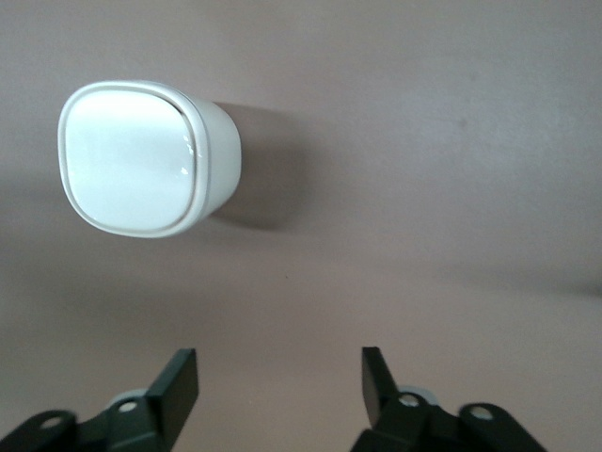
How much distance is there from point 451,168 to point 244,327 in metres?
0.32

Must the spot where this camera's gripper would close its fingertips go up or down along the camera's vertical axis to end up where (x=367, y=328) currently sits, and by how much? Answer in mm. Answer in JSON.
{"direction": "down", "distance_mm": 75}

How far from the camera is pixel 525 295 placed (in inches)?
16.65

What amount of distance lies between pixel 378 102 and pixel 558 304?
1.034 ft

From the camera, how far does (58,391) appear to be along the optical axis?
54.3cm

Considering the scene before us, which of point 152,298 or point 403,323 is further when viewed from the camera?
point 152,298

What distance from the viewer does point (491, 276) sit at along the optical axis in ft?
1.39

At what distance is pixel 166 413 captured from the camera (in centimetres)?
11.2

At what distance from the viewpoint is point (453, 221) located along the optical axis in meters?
0.41

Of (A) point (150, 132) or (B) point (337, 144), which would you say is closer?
(A) point (150, 132)

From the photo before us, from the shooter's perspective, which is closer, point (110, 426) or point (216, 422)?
point (110, 426)

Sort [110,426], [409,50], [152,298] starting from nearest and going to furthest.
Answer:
[110,426] < [409,50] < [152,298]

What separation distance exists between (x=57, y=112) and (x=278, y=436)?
20.45 inches

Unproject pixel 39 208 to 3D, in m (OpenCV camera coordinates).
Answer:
(-0.353, -0.024, 0.476)

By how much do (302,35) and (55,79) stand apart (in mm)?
302

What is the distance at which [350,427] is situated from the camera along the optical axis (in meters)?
0.49

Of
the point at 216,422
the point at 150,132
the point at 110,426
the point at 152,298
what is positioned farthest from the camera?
the point at 216,422

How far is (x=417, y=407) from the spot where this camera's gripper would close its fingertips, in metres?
0.07

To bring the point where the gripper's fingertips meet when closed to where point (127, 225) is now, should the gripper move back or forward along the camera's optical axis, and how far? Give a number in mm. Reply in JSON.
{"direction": "forward", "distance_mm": 163}

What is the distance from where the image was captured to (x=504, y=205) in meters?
0.40

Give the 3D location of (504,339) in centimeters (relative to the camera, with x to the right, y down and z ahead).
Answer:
(24.3, 13.8, 43.9)

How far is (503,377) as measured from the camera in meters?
0.45

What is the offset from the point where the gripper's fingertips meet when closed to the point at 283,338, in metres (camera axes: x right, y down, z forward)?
(-0.019, 0.093, 0.320)

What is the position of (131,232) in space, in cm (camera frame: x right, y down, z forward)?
(-15.4, 0.5, 32.0)

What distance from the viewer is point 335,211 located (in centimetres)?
42.7

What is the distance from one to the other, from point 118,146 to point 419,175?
30.2 centimetres

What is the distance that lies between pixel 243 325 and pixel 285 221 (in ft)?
0.50
